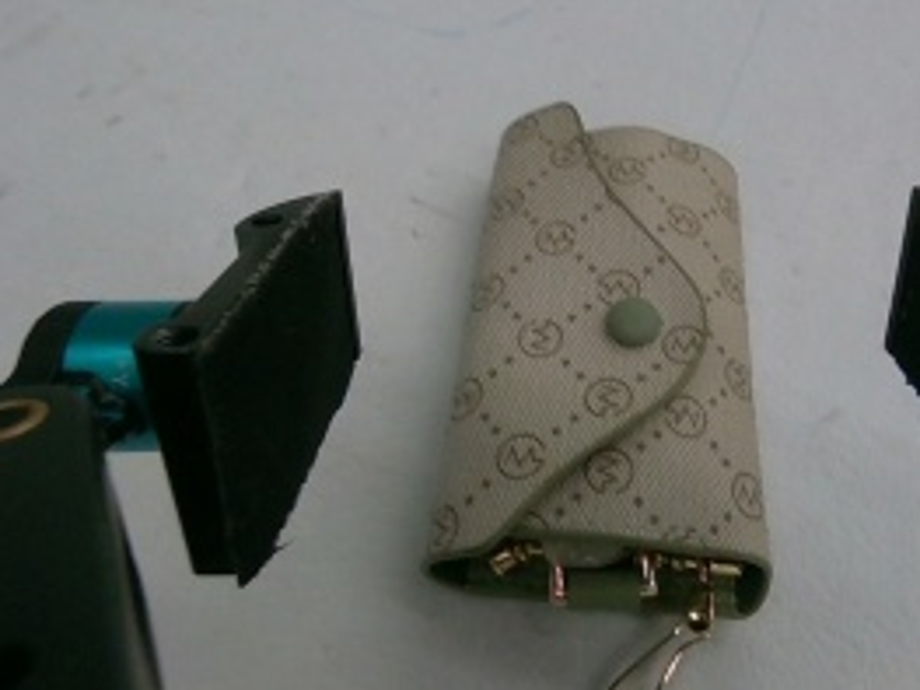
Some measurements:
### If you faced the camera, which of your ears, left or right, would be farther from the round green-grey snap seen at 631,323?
right

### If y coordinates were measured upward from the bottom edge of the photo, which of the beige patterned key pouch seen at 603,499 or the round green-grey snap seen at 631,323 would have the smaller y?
the beige patterned key pouch

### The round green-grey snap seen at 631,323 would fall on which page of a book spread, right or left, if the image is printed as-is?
right

